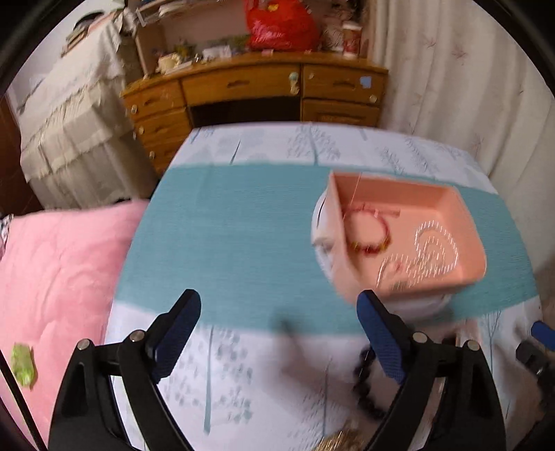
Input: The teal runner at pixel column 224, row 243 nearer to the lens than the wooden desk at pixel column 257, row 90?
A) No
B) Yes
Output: B
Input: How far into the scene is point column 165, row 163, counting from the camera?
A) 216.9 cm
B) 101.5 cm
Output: B
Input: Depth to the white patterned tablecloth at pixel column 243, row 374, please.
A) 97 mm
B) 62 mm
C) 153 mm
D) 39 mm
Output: C
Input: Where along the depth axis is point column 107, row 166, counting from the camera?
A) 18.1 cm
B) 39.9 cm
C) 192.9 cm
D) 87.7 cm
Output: D
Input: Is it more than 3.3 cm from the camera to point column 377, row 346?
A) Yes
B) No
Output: A
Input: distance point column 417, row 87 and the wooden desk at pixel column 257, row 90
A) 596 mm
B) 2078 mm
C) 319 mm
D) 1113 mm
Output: A
